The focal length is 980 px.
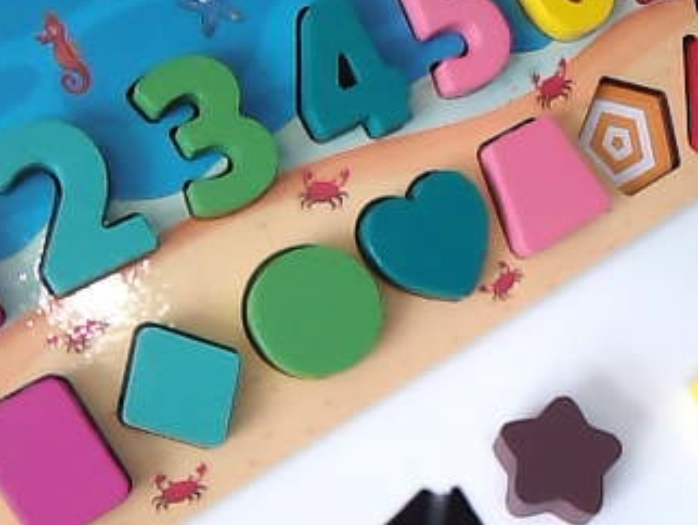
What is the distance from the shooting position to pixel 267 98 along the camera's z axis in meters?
0.26

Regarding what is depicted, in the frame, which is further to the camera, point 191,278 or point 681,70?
point 681,70

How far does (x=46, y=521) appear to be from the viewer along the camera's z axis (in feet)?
0.74

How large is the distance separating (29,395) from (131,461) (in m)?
0.03

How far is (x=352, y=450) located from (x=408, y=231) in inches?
2.33

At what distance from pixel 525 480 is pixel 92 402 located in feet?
0.36

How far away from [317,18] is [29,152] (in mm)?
79

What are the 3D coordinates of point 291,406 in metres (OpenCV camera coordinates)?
(-0.015, 0.036, 0.249)

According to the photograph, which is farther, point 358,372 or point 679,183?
point 679,183

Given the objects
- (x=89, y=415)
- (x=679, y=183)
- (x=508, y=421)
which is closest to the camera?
(x=89, y=415)

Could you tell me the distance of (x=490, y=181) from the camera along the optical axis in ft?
0.90

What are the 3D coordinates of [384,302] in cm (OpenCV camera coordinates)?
(0.9, 1.1, 26.1)

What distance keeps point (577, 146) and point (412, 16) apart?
6.0 centimetres

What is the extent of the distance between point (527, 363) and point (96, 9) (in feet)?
0.46

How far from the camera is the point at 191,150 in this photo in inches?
9.84

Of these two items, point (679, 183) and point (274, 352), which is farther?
point (679, 183)

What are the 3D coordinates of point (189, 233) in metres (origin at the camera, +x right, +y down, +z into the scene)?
(-0.038, -0.007, 0.250)

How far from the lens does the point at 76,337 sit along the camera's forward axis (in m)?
0.24

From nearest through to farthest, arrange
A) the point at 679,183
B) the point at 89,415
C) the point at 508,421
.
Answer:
the point at 89,415 → the point at 508,421 → the point at 679,183

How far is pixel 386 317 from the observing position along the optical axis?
0.26 metres

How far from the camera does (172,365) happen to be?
23.6cm

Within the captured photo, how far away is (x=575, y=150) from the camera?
28.0 centimetres

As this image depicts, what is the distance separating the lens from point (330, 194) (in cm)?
26.1
